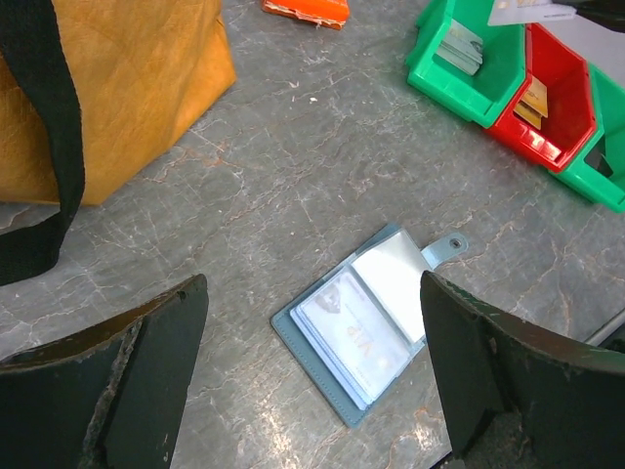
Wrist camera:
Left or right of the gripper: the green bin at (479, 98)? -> right
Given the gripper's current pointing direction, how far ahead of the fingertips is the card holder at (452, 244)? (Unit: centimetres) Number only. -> 15.1
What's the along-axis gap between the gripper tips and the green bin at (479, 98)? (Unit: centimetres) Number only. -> 33.3
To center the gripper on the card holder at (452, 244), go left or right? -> right
